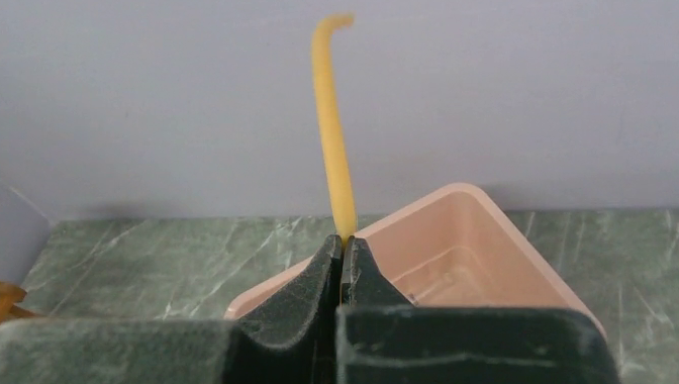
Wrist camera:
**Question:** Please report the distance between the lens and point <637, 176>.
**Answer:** approx. 49.0 cm

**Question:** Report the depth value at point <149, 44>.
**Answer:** approx. 45.0 cm

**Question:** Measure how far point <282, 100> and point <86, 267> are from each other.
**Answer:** approx. 45.8 cm

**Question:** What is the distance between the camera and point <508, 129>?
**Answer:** approx. 46.6 cm

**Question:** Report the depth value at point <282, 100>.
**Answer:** approx. 48.4 cm

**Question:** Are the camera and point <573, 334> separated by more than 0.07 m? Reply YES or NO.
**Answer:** NO

